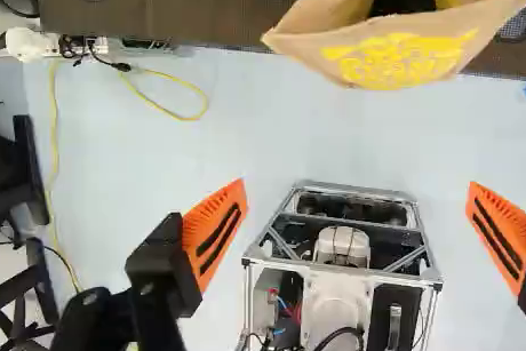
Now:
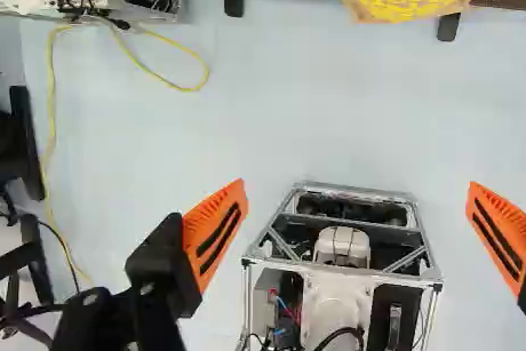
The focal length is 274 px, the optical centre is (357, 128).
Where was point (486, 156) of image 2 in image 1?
[481, 182]
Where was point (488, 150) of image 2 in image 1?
[483, 176]
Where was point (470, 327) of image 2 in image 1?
[467, 346]
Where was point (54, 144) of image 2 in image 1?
[57, 171]
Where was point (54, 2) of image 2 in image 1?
[56, 50]
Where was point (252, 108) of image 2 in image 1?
[251, 136]
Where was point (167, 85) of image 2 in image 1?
[168, 115]
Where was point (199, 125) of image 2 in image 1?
[199, 153]
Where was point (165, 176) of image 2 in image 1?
[166, 202]
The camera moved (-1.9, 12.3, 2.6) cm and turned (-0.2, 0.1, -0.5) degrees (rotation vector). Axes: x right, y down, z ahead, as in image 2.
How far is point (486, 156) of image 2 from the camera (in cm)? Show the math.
Match in image 1: (481, 182)
Lens distortion: small
Corrected for the turn = (481, 182) rotated by (0.2, -0.1, 0.5) degrees = (480, 182)
Parallax in y = 182 - 156 = 26 px
Pixels from centre = 182 - 128 = 54 px
Depth = (focal length · move down - pixels from centre · move ahead) / parallax = (274 · 12.3 - 54 · 2.6) / 26 = (3370.2 - 140.4) / 26 = 3229.8 / 26 = 124.2 cm
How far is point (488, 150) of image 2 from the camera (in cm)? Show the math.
Match in image 1: (483, 176)
Lens distortion: small
Corrected for the turn = (483, 176) rotated by (0.2, -0.1, 0.5) degrees = (482, 176)
Parallax in y = 176 - 150 = 26 px
Pixels from centre = 176 - 128 = 48 px
Depth = (focal length · move down - pixels from centre · move ahead) / parallax = (274 · 12.3 - 48 · 2.6) / 26 = (3370.2 - 124.8) / 26 = 3245.4 / 26 = 124.8 cm
